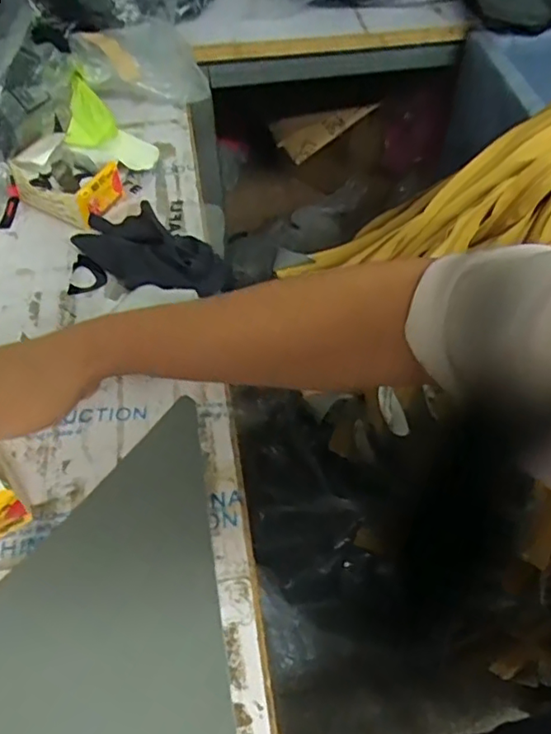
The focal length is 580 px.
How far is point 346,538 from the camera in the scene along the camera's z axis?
0.689 meters

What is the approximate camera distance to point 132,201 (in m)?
0.618

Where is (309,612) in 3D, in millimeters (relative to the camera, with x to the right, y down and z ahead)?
(44, 314, 748)

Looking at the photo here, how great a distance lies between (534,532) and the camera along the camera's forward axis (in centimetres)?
52.0

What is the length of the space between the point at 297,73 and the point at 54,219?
19.13 inches

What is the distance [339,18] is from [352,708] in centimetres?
112.6

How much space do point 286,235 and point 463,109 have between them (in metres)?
0.509

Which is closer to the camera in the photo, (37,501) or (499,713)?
(37,501)

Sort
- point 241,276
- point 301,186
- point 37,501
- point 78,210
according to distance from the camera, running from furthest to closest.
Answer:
point 301,186, point 241,276, point 78,210, point 37,501

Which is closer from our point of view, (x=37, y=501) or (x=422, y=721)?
(x=37, y=501)

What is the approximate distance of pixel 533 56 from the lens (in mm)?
883

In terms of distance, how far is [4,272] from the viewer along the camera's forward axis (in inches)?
22.22

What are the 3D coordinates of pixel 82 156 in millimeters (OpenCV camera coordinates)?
(-201, -219, 606)

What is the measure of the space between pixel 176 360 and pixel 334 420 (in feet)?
0.975

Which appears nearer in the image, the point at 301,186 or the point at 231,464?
the point at 231,464

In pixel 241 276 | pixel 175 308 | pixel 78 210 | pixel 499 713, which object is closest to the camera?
pixel 175 308

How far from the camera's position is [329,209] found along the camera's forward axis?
4.265 feet

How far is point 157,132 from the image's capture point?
2.258 feet

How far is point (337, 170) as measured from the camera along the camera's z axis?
146.3 cm

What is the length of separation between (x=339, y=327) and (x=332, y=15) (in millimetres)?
738

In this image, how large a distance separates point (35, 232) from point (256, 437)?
36.8 centimetres

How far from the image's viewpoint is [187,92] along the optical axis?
0.709 meters

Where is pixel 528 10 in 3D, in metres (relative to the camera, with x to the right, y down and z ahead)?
(0.371, -0.523, 0.856)
